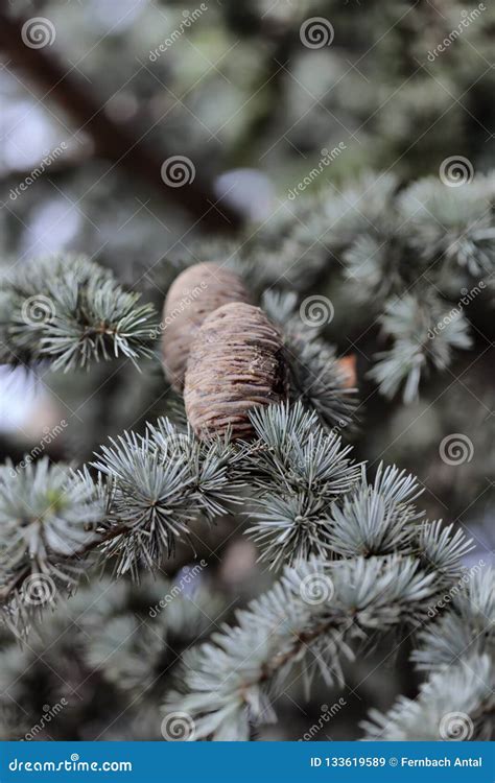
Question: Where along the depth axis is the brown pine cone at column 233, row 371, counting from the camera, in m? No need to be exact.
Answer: 0.54 m

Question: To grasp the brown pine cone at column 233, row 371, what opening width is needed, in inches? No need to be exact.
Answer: 2 in

